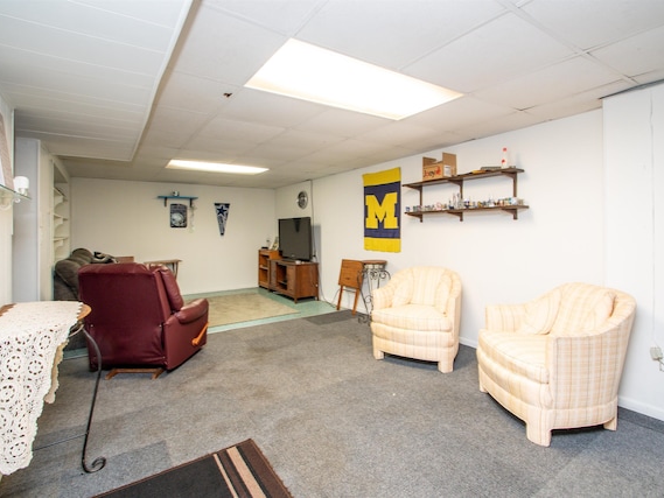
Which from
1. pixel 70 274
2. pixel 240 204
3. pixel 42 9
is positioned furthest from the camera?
pixel 240 204

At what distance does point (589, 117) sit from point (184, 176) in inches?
233

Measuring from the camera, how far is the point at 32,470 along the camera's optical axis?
2.01 meters

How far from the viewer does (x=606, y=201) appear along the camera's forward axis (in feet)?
8.27

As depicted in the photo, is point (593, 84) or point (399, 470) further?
point (593, 84)

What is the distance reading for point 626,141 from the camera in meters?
2.42

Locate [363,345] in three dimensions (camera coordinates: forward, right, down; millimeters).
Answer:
(3926, 365, 1104)

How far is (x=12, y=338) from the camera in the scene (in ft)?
4.91

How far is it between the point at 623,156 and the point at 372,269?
313 cm

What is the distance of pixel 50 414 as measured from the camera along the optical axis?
2623 millimetres

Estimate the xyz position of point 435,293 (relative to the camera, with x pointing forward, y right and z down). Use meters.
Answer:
(3.75, 1.15, 0.49)

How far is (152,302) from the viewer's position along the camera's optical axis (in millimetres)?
3067

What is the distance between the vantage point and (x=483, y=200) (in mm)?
3609

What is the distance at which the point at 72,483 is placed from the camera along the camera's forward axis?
1.89 metres

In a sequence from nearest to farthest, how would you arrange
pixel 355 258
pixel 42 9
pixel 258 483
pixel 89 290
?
pixel 42 9, pixel 258 483, pixel 89 290, pixel 355 258

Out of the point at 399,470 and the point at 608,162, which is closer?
the point at 399,470

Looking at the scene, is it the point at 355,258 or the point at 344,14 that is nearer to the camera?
the point at 344,14

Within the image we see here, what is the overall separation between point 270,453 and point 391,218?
11.3 ft

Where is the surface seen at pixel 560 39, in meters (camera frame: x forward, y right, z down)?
(1.76, 1.20, -1.10)

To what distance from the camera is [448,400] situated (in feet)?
8.63

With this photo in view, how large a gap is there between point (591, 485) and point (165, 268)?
3.35 m

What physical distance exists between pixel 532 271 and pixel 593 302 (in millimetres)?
823

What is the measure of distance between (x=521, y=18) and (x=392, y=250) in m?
3.44
